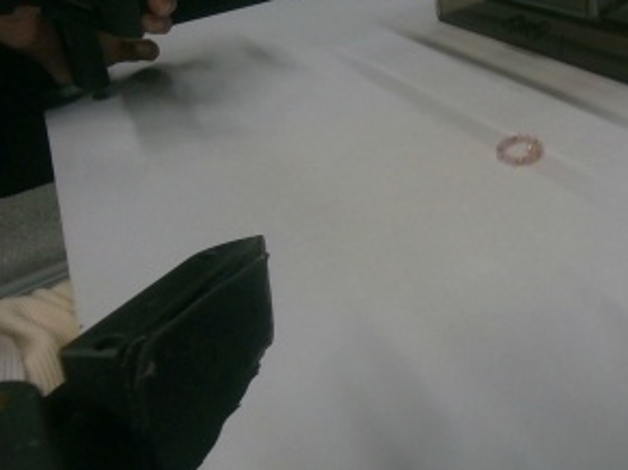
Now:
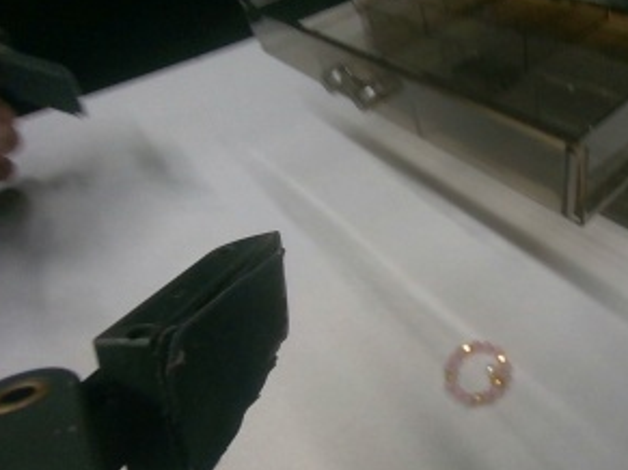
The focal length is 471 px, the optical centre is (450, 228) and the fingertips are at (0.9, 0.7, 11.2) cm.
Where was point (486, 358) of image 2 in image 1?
[526, 143]
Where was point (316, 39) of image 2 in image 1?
out of view
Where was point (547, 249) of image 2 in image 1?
[570, 96]
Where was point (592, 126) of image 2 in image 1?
out of view
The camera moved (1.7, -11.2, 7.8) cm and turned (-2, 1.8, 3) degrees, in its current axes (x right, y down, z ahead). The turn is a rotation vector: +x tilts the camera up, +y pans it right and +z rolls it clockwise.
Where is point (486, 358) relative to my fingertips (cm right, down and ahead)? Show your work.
In image 1: (526, 143)
Lens distortion: small
Without the rotation = (526, 143) rotated by (2, -1.8, -3) degrees = (506, 123)
Disparity in y = 123 - 358 = -235 px
Pixels from centre = 123 - 228 = -105 px
Depth = (focal length * move down - pixels from centre * move ahead) / disparity = (471 * (-11.2) - (-105) * 7.8) / (-235) = (-5275.2 - (-819)) / (-235) = -4456.2 / (-235) = 19.0 cm
Right of the camera = (x - centre x) * depth / focal length = (486 - 450) * 19.0 / 471 = 1.5 cm
Down from the camera = (y - centre y) * depth / focal length = (358 - 228) * 19.0 / 471 = 5.2 cm
Offset = (right, down, depth) - fingertips = (1.5, 5.2, 19.0) - (0.9, 0.7, 11.2) = (0.6, 4.5, 7.8) cm
If I closed now, would that point be between the fingertips? no
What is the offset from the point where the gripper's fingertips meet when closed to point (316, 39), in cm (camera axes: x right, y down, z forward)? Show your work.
In image 1: out of view, so can't triangulate
Depth: about 21.0 cm
Right of the camera = (x - centre x) * depth / focal length = (316 - 450) * 21.0 / 471 = -6.0 cm
Down from the camera = (y - centre y) * depth / focal length = (39 - 228) * 21.0 / 471 = -8.4 cm
Offset = (right, down, depth) - fingertips = (-6.0, -8.4, 21.0) - (0.9, 0.7, 11.2) = (-6.9, -9.1, 9.8) cm
If I closed now, would that point be between the fingertips? no
